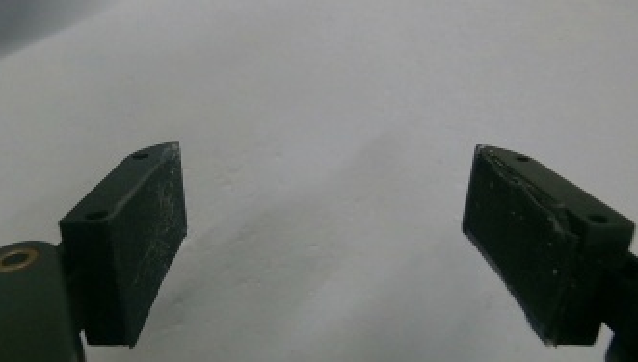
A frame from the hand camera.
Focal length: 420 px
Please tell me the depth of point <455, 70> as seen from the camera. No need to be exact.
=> The camera is 7 in from point <455, 70>.
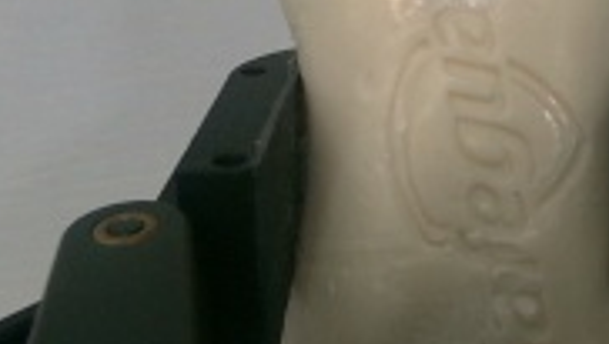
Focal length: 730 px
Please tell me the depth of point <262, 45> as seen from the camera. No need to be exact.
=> The camera is 6 in from point <262, 45>.
